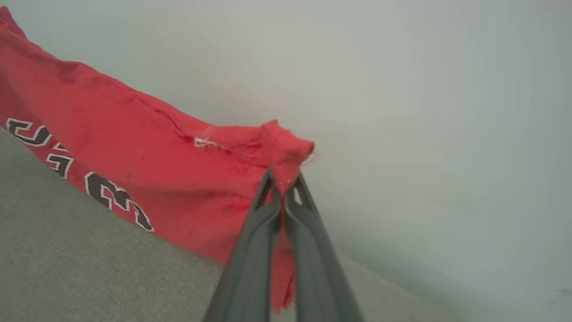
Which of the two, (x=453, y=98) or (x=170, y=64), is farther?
(x=170, y=64)

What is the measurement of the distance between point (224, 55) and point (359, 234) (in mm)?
370

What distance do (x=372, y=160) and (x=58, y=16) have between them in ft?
2.19

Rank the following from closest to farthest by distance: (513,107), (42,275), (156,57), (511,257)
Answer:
1. (42,275)
2. (513,107)
3. (511,257)
4. (156,57)

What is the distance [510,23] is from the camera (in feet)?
0.70

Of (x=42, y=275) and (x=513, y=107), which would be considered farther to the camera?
(x=513, y=107)

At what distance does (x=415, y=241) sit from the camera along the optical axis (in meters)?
0.40

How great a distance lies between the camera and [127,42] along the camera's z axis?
1.375ft

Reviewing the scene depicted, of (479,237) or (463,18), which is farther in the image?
(479,237)

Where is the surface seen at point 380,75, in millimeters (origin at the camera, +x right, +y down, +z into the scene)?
(110, -99, 285)

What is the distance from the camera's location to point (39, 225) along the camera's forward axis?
23.5 centimetres

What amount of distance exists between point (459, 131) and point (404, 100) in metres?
0.07

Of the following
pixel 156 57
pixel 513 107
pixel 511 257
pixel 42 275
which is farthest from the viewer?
pixel 156 57

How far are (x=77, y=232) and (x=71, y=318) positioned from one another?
0.283ft

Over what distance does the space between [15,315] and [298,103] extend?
14.06 inches

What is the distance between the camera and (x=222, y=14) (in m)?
0.32

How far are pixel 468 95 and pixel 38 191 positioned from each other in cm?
48.8

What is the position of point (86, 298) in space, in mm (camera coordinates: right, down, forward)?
(-174, 120, 204)

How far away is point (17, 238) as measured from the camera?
0.723 feet

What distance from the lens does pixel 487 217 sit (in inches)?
12.70

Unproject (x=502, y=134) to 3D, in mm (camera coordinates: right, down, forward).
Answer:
(236, -29, 264)

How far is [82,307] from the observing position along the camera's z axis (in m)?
0.20

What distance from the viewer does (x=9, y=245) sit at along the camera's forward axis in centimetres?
21.4
